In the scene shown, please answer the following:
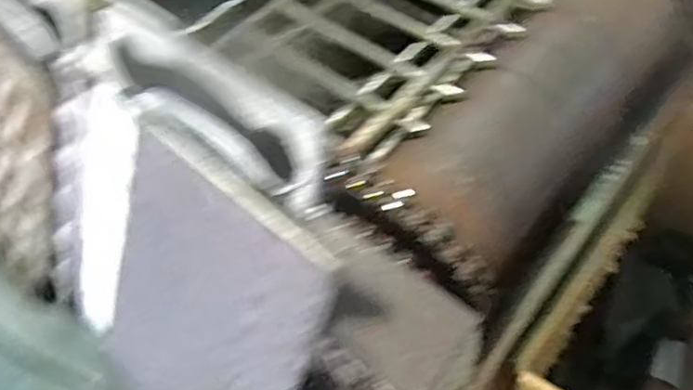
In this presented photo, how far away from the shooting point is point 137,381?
46.5cm

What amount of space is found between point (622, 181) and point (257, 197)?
37.2cm

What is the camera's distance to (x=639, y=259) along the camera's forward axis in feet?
2.471

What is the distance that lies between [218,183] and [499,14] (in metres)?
0.298

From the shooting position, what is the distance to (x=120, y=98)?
0.389 metres

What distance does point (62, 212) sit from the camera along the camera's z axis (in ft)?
1.498

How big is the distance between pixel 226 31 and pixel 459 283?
0.963ft

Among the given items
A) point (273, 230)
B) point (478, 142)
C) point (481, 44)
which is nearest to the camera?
point (273, 230)

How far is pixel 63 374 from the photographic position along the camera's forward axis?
0.484 meters

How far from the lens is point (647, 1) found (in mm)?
520

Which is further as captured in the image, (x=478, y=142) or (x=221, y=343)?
(x=478, y=142)

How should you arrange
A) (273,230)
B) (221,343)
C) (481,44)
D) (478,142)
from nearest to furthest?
(273,230) → (221,343) → (478,142) → (481,44)

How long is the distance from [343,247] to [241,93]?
4.62 inches

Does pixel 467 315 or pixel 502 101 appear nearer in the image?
pixel 467 315

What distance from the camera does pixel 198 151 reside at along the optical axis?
34.3 centimetres

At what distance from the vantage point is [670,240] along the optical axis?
0.749 metres

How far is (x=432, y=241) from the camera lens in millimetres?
386

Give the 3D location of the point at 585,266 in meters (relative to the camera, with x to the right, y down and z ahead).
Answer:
(0.223, 0.067, 0.542)

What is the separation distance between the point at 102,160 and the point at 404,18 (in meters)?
0.267

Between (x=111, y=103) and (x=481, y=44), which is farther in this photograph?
(x=481, y=44)

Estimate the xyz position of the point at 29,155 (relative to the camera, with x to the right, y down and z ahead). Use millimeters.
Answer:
(-213, -29, 466)

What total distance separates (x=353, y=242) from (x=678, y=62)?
398mm

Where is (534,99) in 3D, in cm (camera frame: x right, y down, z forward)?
(15.1, -7.6, 46.7)
